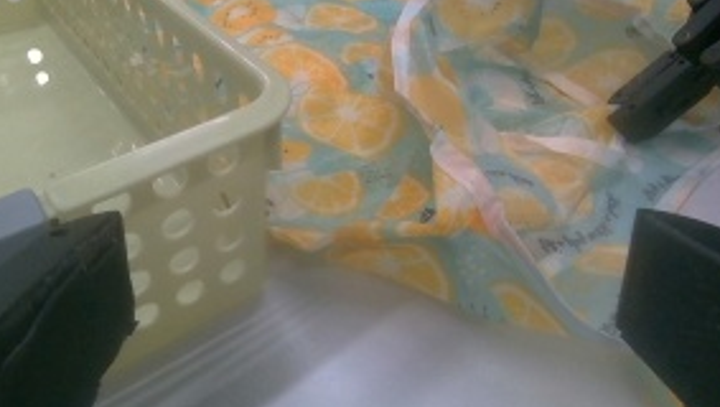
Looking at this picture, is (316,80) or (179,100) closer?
(179,100)

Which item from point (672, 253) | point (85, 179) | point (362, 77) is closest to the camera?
point (672, 253)

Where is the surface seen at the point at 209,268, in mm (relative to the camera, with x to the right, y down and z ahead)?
(-46, 20, 166)

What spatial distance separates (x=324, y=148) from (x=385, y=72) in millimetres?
87

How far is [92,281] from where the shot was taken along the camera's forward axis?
0.249ft

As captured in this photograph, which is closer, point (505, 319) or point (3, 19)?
point (505, 319)

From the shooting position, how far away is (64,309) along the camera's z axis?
6.9 cm

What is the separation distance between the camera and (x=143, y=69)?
22.2 centimetres

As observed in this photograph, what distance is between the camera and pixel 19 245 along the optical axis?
0.336 feet

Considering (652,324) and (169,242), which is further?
(169,242)

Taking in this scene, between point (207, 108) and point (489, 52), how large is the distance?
0.597 feet

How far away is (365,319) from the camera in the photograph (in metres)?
0.195

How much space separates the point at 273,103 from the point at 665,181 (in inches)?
7.71

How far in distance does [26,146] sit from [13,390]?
9.00 inches

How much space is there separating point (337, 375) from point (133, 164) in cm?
9.9

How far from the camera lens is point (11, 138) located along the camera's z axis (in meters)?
0.251

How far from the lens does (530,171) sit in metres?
0.246

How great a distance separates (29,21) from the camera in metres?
0.325

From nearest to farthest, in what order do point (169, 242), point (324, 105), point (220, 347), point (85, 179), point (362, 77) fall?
point (85, 179) < point (169, 242) < point (220, 347) < point (324, 105) < point (362, 77)

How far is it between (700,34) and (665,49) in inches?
1.68

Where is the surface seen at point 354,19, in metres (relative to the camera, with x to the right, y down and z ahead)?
(-0.004, -0.121, 0.360)

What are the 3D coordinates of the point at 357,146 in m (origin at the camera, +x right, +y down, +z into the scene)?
(-0.002, -0.026, 0.250)

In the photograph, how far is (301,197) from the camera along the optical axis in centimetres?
22.2
